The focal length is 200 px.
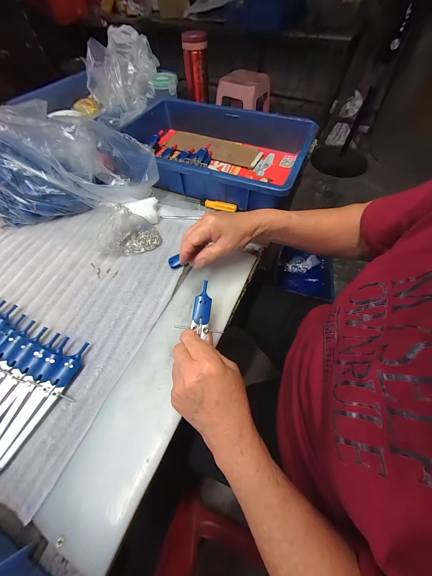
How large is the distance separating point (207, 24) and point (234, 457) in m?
2.538

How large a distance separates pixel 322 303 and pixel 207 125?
559 mm

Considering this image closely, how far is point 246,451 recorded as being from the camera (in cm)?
17.4

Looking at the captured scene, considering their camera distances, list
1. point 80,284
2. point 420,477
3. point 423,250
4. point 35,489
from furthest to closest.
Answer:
point 80,284, point 35,489, point 423,250, point 420,477

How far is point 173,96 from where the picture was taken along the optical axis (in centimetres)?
56.6

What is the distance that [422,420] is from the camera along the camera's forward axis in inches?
5.42

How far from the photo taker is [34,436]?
231 millimetres

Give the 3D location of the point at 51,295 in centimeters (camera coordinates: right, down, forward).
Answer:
(-27.0, 1.2, 32.9)

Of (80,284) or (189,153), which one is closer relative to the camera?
(80,284)

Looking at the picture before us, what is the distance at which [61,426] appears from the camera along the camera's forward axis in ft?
0.774

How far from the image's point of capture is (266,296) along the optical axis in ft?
1.534

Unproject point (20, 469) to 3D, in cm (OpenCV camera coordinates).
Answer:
(-20.9, 19.4, 21.5)

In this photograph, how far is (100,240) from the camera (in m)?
0.349

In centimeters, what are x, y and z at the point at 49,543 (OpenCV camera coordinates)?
(-15.5, 23.9, 18.8)

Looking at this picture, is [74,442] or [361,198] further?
[361,198]

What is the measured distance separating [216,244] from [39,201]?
0.371 metres

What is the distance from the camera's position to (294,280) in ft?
3.650

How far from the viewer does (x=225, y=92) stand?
4.688 feet

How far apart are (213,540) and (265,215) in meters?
0.793

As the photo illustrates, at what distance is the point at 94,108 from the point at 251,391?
89.6 centimetres

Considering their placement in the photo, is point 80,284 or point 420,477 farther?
point 80,284

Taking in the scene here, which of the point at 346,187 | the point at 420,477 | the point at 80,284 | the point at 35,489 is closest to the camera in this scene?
the point at 420,477

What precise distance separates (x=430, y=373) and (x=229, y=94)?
1939mm
